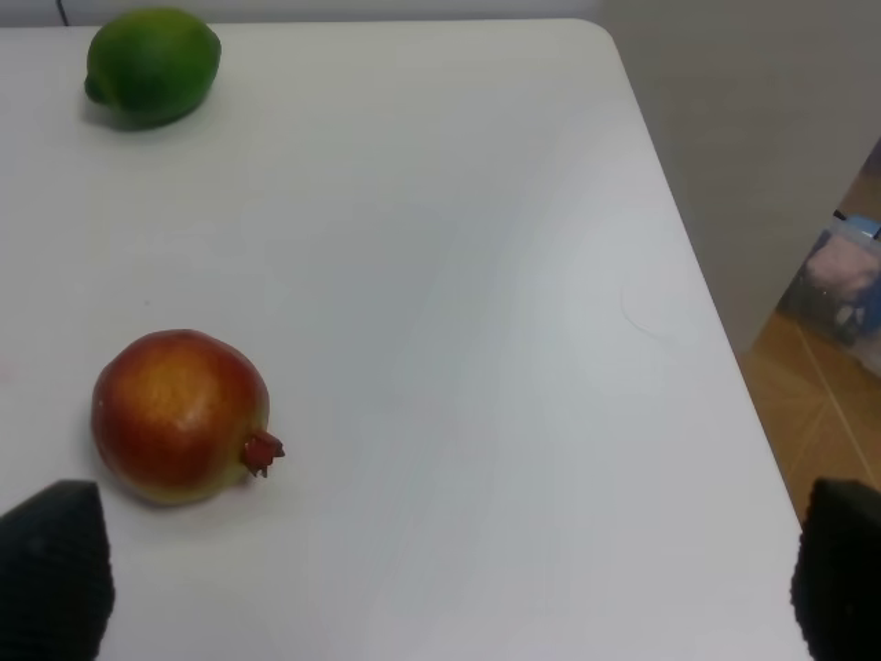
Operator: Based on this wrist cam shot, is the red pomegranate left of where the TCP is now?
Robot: yes
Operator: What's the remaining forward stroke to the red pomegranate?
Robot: 7.9 inches
